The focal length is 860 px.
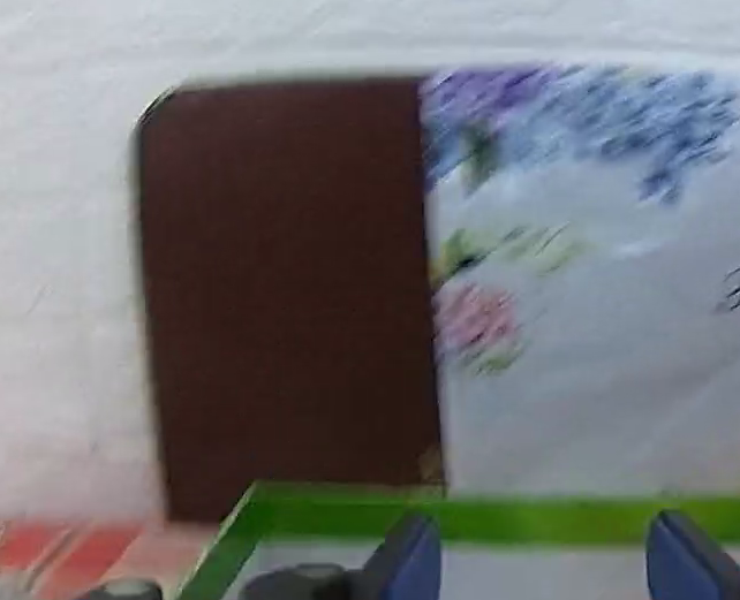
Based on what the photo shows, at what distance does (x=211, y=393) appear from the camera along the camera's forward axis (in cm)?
47.2

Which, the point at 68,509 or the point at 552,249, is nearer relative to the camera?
the point at 552,249

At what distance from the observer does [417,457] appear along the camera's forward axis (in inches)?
18.04

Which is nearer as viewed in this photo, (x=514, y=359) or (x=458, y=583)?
(x=458, y=583)

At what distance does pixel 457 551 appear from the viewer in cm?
32.8

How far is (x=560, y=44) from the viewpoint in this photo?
0.439 meters

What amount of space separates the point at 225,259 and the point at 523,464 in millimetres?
196

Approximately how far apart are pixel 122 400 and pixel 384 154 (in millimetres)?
213

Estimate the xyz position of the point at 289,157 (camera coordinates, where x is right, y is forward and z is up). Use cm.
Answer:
(-4.4, 44.7, 7.5)

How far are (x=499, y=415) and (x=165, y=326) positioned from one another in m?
0.192

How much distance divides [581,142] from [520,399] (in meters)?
0.139

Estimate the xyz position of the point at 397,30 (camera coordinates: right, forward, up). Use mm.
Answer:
(11, 447, 145)

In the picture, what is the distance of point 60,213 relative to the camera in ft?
1.585

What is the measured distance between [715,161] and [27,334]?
41.0cm

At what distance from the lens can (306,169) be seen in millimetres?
446

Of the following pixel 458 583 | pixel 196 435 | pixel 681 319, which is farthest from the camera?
pixel 196 435

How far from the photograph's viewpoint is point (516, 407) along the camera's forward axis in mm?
446

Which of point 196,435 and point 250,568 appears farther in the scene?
point 196,435

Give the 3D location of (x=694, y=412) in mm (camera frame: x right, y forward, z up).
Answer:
(175, 438, -62)

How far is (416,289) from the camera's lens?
444 mm

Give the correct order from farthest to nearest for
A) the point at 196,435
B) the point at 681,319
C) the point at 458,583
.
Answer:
the point at 196,435
the point at 681,319
the point at 458,583

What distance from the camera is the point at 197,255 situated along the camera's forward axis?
462 mm

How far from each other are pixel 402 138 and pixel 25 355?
266 millimetres
